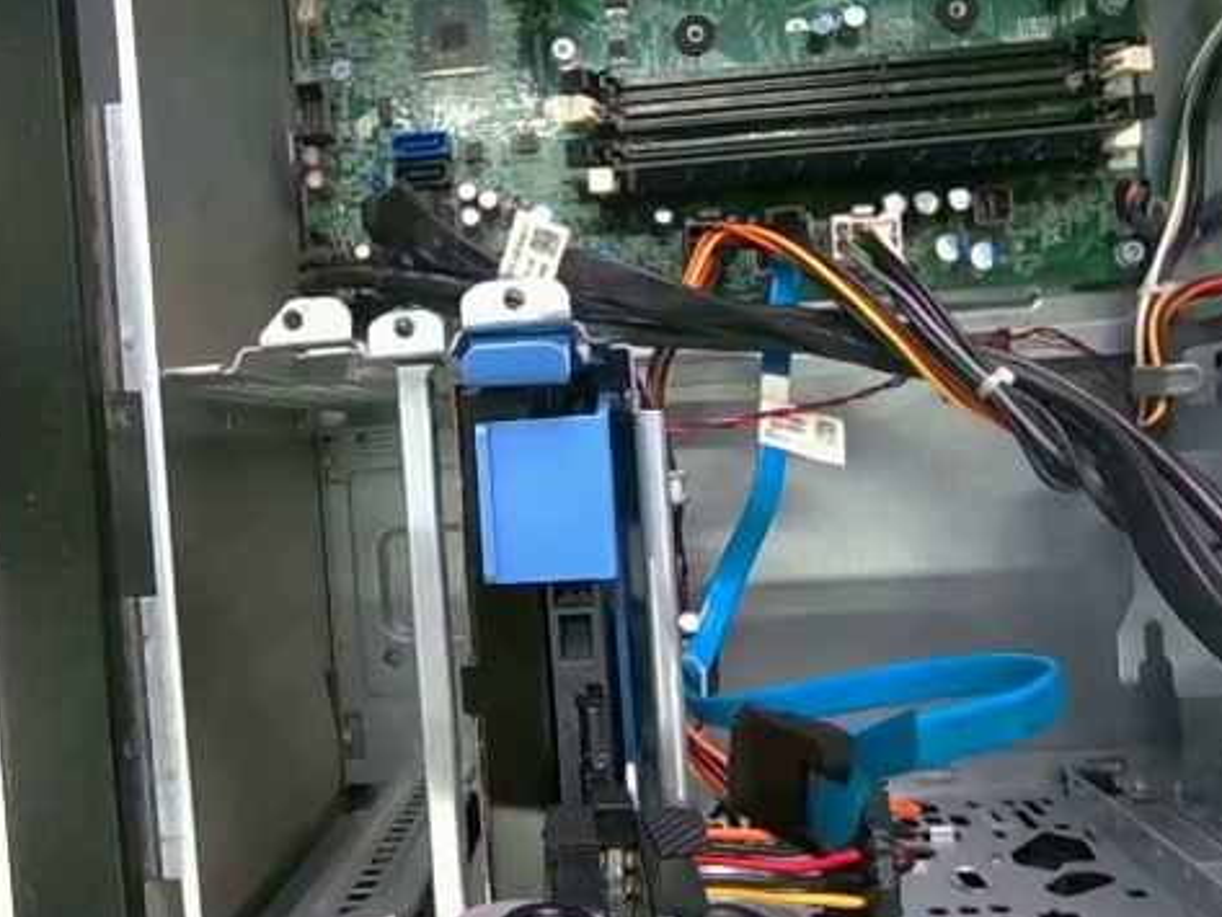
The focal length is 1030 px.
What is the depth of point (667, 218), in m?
0.29
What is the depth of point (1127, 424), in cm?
23.3
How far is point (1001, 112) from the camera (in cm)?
28.8
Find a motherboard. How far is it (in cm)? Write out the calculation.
Position in the image: (642, 37)
Edge pixels: (293, 59), (1140, 59)
Span in the image = 1140 - 293 = 847 px
True span ~ 24.1 cm
Distance from the camera = focal length * true span / span in the image = 1030 * 24.1 / 847 = 29.3 cm
